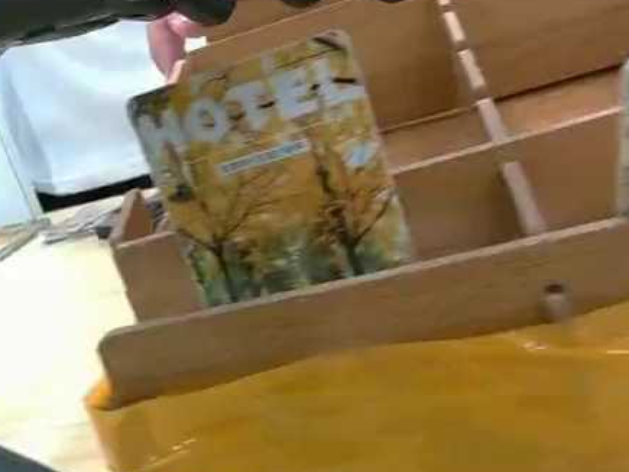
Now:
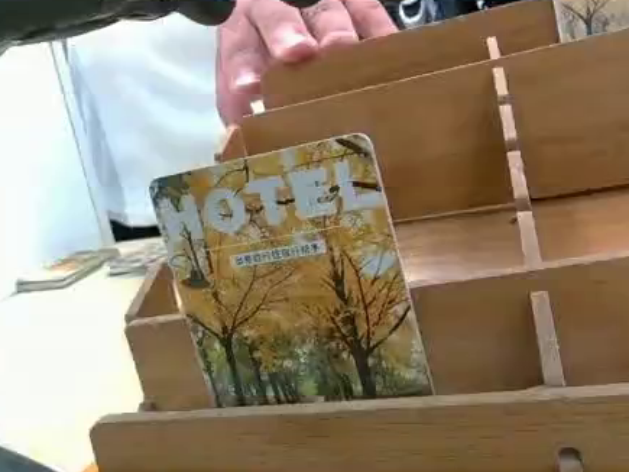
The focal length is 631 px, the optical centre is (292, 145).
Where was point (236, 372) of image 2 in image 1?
[230, 279]
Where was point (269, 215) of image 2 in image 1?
[252, 119]
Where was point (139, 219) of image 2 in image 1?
[68, 186]
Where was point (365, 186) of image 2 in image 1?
[344, 81]
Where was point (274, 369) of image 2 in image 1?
[266, 271]
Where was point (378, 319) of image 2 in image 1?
[364, 207]
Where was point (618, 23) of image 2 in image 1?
out of view
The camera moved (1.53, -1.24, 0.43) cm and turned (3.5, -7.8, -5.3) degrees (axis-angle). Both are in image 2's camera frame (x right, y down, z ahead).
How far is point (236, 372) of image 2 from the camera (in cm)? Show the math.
In image 1: (230, 279)
Lens distortion: small
With the camera's turn undone = (230, 279) rotated by (-3.5, 7.8, 5.3) degrees = (302, 317)
Shift in x = 302 - 236 = 66 px
Pixels from centre = 302 - 292 = 10 px
Depth = (focal length · move right - pixels from centre · move ahead) / shift = (631 · 1.53 - 10 · 0.43) / 66 = (965.43 - 4.3) / 66 = 961.13 / 66 = 14.6 cm
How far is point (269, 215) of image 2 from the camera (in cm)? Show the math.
In image 1: (252, 119)
Lens distortion: small
With the camera's turn undone = (252, 119) rotated by (-3.5, 7.8, 5.3) degrees = (339, 158)
Shift in x = 339 - 269 = 70 px
Pixels from centre = 339 - 292 = 47 px
Depth = (focal length · move right - pixels from centre · move ahead) / shift = (631 · 1.53 - 47 · 0.43) / 70 = (965.43 - 20.21) / 70 = 945.22 / 70 = 13.5 cm
